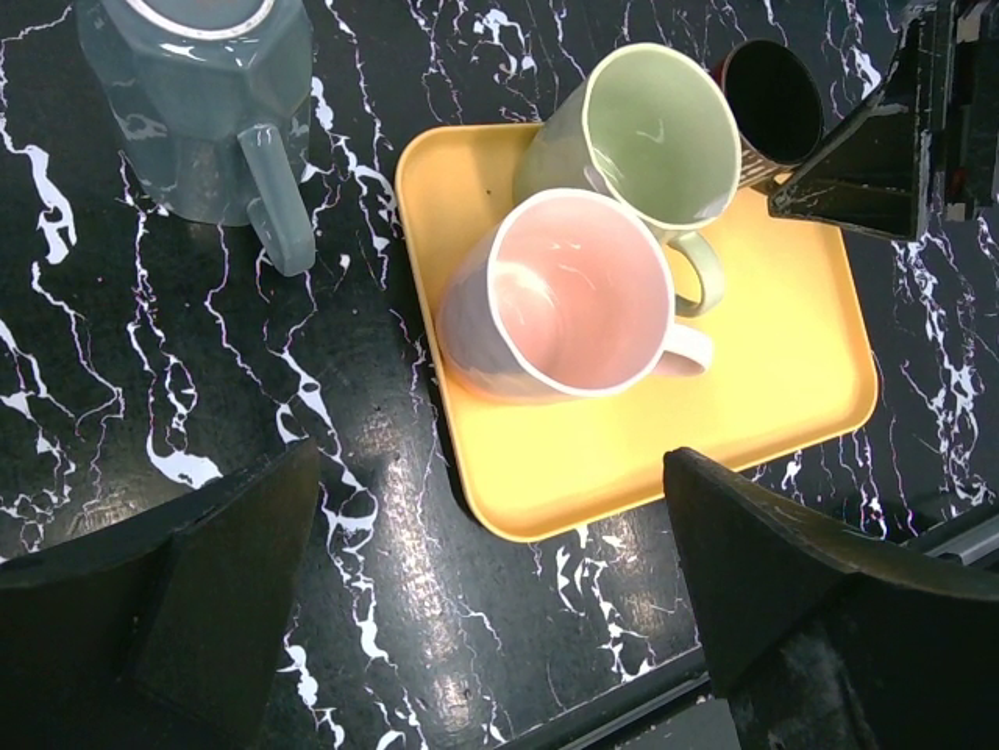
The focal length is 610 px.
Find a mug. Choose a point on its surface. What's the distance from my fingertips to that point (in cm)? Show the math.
Where the fingertips would meet: at (494, 459), depth ≈ 14.9 cm
Mug: at (556, 311), depth ≈ 33.2 cm
Ahead = object depth - fingertip depth = 33.2 - 14.9 = 18.3 cm
Right of the fingertips ≈ 3.2 cm
Down from the fingertips ≈ -5.7 cm
Total distance = √(ahead² + right² + down²) = √(18.3² + 3.2² + (-5.7)²) = 19.4 cm
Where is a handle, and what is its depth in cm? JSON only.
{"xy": [278, 217], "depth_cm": 23.5}
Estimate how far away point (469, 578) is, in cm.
31.0
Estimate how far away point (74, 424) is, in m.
0.254
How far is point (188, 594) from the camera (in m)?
0.084
